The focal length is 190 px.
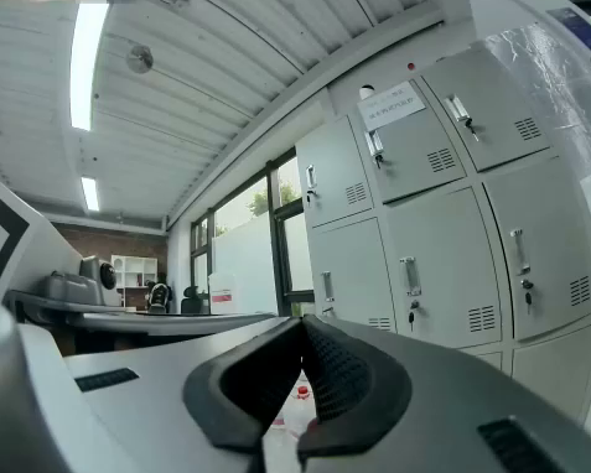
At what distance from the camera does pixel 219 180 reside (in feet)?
8.069

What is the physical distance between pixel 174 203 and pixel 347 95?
3783 millimetres

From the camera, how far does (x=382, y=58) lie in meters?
0.978

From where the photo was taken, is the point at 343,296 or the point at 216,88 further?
the point at 216,88

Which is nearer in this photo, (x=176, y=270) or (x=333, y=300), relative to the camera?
(x=333, y=300)

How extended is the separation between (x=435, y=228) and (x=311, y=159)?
56.4 centimetres

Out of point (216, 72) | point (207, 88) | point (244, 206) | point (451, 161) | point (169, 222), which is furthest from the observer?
point (169, 222)

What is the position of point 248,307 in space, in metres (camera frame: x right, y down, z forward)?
(-0.615, 0.931, 2.353)

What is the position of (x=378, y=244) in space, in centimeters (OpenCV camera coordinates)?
(26.0, 2.8, 55.6)

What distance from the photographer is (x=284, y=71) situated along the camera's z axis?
131.1 cm

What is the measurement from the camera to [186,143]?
6.568 ft

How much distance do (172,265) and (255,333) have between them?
4.576m

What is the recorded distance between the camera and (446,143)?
0.416 meters

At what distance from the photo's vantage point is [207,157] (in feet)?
7.757

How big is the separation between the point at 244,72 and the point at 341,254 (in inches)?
68.22

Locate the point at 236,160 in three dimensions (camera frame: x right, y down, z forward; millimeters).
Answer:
(-751, -943, 2177)

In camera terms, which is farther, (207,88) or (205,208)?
(205,208)

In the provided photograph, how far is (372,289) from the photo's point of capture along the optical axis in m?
0.557

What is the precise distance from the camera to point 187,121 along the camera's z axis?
1693 millimetres

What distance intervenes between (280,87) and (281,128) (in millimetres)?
408

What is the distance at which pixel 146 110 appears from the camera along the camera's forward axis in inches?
54.97

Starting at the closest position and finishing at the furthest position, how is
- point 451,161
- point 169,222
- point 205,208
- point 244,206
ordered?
point 451,161 → point 244,206 → point 205,208 → point 169,222

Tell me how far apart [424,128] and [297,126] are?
145.3 cm
